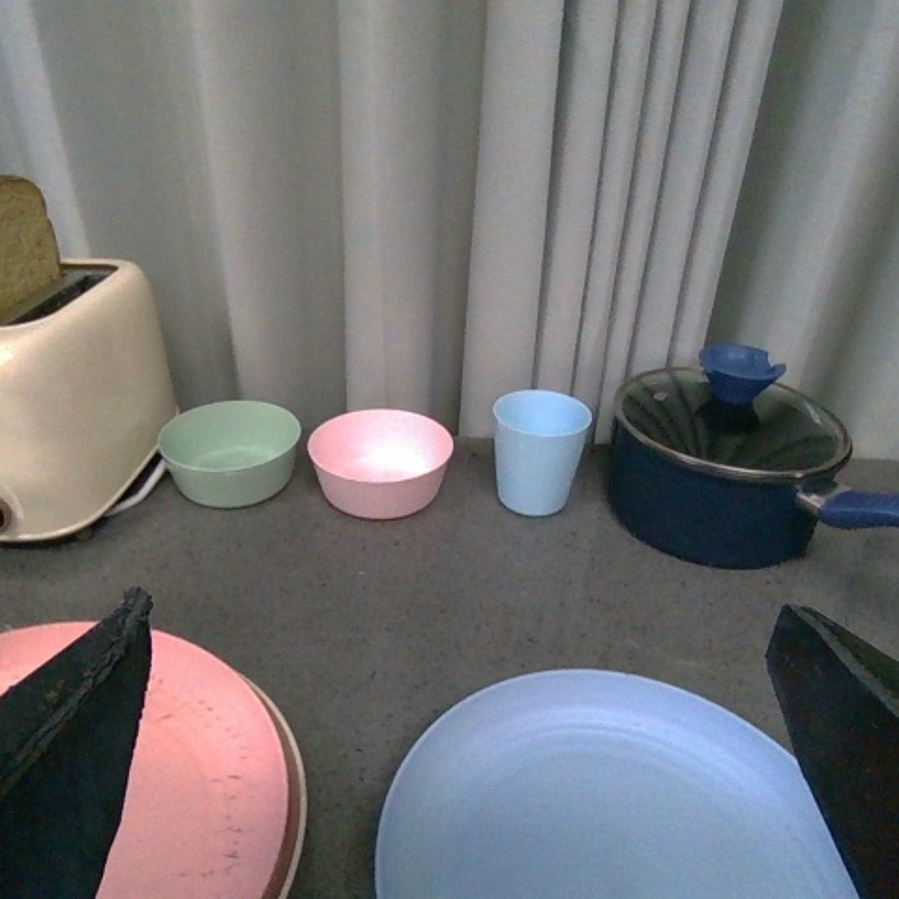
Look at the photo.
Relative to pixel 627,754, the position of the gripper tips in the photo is higher.
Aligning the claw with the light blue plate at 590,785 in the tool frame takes 9 cm right and 27 cm down.
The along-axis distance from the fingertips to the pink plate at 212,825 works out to 14 cm.
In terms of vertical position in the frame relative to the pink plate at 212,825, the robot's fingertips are further up.
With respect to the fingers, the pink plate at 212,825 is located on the left.
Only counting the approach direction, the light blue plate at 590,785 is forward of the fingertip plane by 17 cm.
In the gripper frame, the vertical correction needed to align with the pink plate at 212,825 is 26 cm down.
